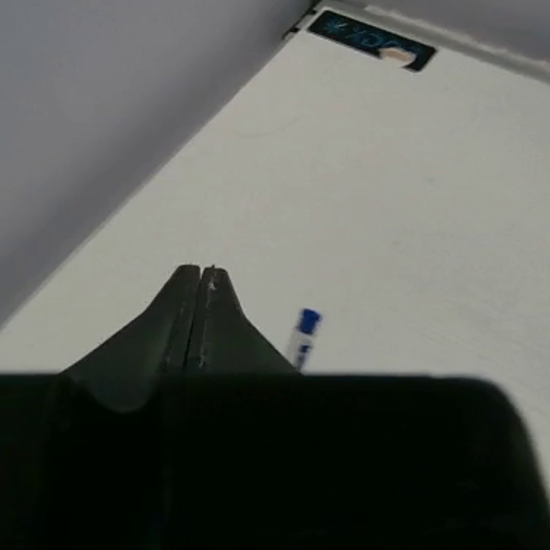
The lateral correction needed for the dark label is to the right.
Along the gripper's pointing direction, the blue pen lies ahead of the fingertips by 0.086 metres.
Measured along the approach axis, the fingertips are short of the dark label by 0.348 metres.
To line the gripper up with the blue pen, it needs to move 0.054 metres to the right.
